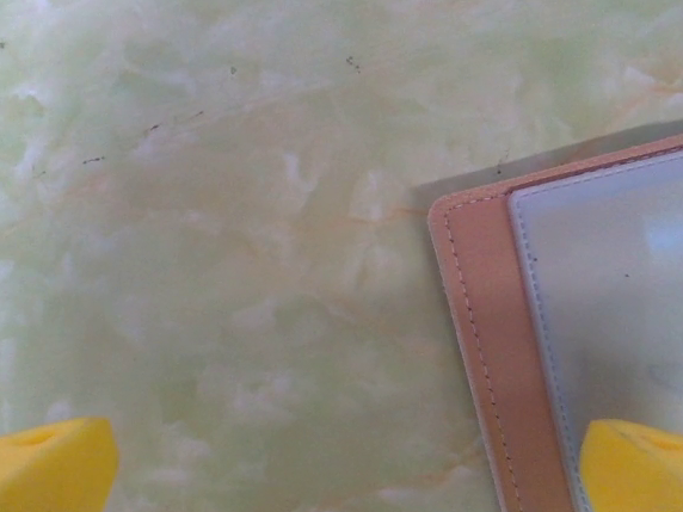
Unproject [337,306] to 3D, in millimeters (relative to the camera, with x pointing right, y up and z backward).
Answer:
(-1, -12, -107)

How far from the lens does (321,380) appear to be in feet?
0.348

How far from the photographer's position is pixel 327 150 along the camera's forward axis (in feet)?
0.365

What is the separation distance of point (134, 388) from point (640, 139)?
130mm

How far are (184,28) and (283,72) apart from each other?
0.092 feet

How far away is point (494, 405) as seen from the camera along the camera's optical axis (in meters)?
0.102

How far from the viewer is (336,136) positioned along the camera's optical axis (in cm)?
11.1

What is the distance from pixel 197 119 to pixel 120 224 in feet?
0.104

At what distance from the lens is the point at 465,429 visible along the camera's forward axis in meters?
0.102

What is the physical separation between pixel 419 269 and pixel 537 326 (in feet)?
0.094

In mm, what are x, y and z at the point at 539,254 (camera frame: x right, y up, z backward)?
(44, 0, -105)

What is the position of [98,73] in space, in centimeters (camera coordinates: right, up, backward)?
(-6.1, 4.6, -11.8)

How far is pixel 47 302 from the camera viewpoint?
4.46 inches

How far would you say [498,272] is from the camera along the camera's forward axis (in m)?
0.105

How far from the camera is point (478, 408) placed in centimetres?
10.2

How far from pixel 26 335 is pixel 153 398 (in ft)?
0.117

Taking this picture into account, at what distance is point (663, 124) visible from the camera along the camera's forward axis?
10.5 cm

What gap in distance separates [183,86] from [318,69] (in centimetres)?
3.4
